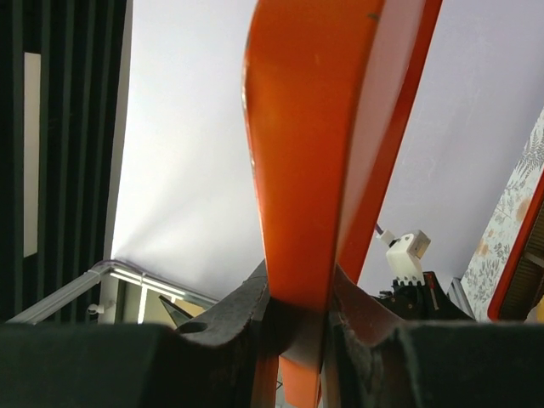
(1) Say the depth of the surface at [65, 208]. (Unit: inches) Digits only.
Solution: 96.5
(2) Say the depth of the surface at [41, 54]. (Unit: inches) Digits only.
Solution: 77.6
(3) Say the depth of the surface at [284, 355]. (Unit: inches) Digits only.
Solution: 4.4
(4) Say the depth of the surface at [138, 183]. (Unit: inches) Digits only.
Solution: 40.8
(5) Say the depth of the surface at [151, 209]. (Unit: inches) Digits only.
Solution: 41.2
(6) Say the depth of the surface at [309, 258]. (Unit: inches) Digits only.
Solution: 3.2
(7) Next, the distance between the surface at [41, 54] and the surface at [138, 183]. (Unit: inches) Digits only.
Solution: 56.1
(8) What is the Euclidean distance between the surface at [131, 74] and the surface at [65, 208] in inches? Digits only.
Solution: 72.0
